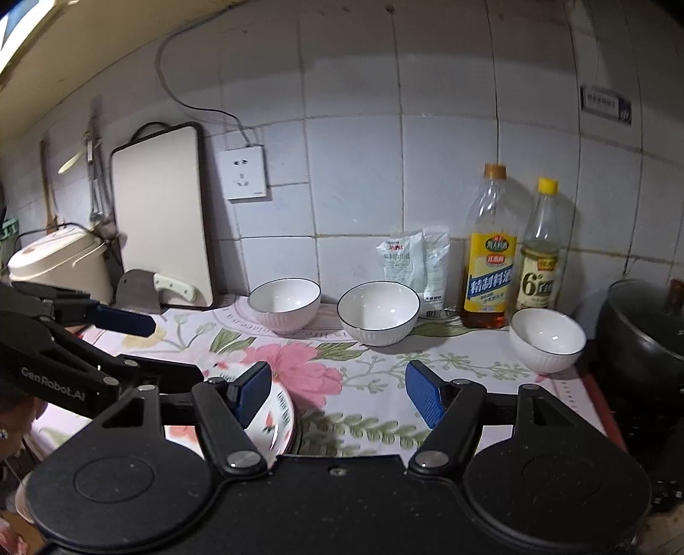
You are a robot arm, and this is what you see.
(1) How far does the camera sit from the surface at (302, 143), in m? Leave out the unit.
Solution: 0.474
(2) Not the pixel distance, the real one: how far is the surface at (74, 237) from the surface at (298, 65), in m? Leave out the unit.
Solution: 0.575
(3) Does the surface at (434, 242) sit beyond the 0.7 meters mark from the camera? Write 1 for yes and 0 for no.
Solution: 0
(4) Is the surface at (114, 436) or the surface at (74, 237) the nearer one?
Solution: surface at (114, 436)
